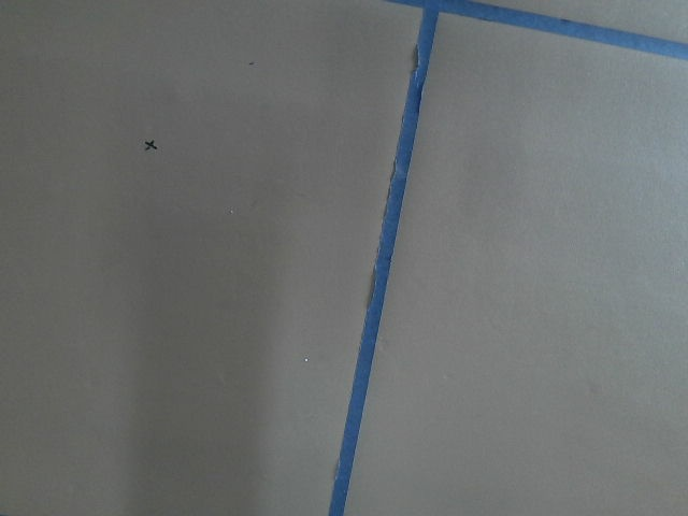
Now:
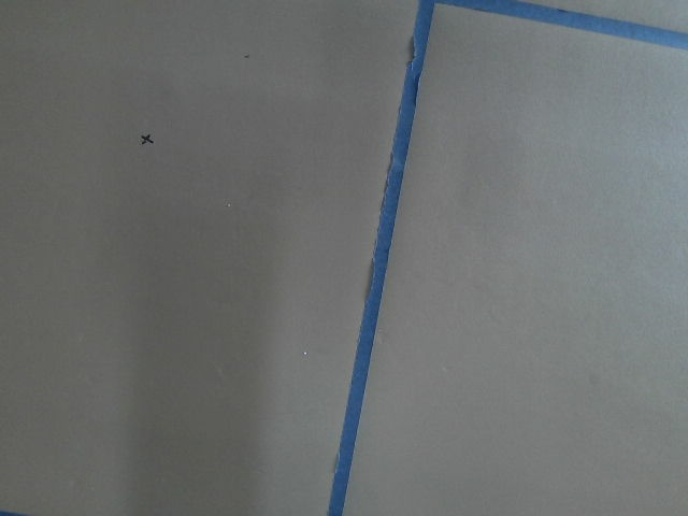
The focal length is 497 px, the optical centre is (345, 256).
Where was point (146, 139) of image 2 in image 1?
[150, 145]
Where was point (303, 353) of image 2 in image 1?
[304, 359]
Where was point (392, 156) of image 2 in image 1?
[395, 164]
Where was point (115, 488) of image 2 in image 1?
[115, 493]
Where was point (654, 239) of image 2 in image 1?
[655, 249]
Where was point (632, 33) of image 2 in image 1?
[635, 44]
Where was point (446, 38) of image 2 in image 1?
[450, 47]
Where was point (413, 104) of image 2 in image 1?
[416, 113]
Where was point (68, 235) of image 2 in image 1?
[71, 241]
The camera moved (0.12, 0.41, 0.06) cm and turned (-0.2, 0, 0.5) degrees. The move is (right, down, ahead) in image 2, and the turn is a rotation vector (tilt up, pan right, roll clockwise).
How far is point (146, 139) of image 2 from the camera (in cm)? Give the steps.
In image 1: (150, 145)
Lens distortion: small
Corrected for the turn = (150, 145) rotated by (0.2, 0, -0.5) degrees = (149, 145)
Disparity in y = 145 − 139 = 6 px, too small to triangulate
Depth by eye ≈ 32.8 cm
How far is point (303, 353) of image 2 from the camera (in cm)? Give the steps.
In image 1: (304, 359)
Lens distortion: small
Corrected for the turn = (304, 359) rotated by (0.2, 0, -0.5) degrees = (305, 358)
Disparity in y = 358 − 353 = 5 px, too small to triangulate
Depth by eye ≈ 34.2 cm
